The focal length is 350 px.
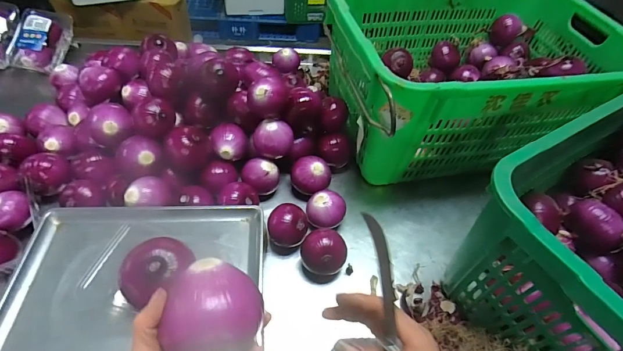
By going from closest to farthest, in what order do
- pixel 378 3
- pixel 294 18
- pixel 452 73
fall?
pixel 378 3 < pixel 452 73 < pixel 294 18

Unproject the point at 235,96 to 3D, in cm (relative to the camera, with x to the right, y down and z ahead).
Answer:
(-15.3, -15.7, 68.9)

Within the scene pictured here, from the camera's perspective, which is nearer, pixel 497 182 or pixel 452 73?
pixel 497 182

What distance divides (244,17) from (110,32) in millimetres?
770

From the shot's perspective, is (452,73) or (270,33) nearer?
(452,73)

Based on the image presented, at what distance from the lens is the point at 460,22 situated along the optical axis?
879mm

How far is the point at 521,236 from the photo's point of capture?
383 millimetres

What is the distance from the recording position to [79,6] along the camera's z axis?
5.673 feet

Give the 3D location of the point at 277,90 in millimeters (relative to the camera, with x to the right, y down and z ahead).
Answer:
(-63, -157, 641)

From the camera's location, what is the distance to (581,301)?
0.35 m

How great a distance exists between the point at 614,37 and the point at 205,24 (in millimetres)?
2040

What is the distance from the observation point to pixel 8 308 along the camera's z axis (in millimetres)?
446

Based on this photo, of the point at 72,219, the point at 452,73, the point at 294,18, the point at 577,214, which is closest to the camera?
the point at 72,219

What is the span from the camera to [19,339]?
1.398 feet

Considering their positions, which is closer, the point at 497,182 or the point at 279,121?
the point at 497,182

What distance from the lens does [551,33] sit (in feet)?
2.68

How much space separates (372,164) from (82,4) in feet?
6.01

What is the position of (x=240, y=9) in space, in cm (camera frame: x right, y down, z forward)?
(-44.0, -103.0, 213.7)

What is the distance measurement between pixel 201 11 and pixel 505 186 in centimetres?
225.7

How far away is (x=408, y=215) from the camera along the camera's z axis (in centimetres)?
72.7

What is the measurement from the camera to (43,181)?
636 millimetres

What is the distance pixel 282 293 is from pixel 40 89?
2.805ft

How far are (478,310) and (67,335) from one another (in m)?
0.59
